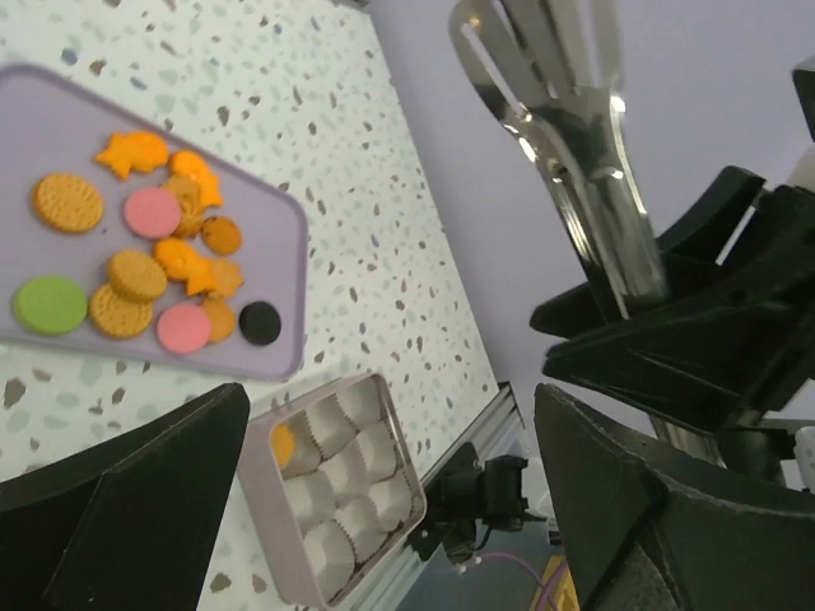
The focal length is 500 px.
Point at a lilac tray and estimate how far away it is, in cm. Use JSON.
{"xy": [55, 124], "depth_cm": 39.8}
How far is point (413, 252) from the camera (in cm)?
79.1
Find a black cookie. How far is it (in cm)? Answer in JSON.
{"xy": [259, 321], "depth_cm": 50.3}
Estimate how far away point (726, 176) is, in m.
0.24
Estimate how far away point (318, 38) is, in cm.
71.5
